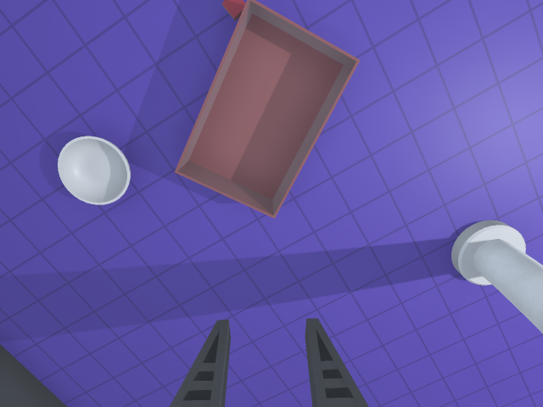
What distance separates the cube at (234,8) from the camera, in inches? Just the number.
13.9
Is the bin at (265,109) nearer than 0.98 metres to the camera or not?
Yes
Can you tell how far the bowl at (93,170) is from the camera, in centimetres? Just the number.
42.0
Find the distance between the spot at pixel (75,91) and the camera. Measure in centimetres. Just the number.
39.3
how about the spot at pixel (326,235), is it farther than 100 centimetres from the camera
No
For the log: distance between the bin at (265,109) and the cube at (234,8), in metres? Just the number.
0.109
